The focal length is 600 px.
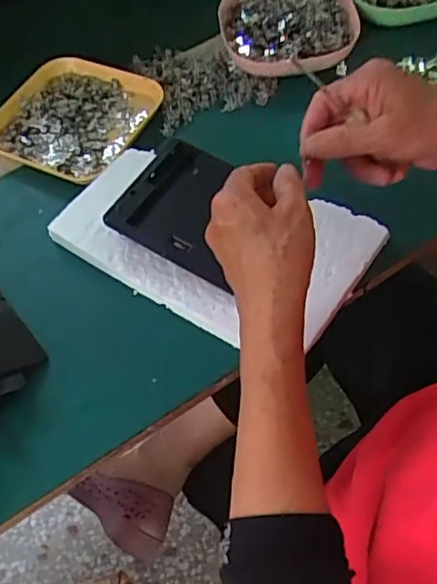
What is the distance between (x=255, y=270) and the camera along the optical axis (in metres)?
0.360

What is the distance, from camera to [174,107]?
23.86 inches

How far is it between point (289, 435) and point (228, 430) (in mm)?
356

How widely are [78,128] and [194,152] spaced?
133 millimetres

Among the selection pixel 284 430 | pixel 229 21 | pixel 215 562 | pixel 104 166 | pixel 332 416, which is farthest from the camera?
pixel 332 416

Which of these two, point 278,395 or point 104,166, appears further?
point 104,166

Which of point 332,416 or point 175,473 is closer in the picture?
point 175,473

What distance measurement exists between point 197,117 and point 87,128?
107 millimetres

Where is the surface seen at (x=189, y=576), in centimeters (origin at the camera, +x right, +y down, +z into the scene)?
(-5.1, 50.0, 101.8)

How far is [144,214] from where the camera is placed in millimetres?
504

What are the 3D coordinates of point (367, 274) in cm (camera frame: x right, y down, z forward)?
(12.0, -1.4, 49.2)

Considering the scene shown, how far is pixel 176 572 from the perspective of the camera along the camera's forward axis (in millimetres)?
1022

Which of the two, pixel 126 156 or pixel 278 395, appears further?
pixel 126 156

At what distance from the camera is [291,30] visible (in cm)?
61.7

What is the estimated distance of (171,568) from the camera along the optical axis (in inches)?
40.36

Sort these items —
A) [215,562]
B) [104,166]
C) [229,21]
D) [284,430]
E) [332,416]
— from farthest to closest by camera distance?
[332,416]
[215,562]
[229,21]
[104,166]
[284,430]

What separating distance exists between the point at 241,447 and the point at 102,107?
1.357ft

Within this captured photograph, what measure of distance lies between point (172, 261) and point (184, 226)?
33 mm

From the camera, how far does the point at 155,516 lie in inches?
25.63

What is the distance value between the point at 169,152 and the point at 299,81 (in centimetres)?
16.7

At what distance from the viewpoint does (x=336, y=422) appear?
3.811 feet

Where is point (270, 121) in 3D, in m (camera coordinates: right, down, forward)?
(0.049, -0.161, 0.595)

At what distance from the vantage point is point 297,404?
33.4 cm
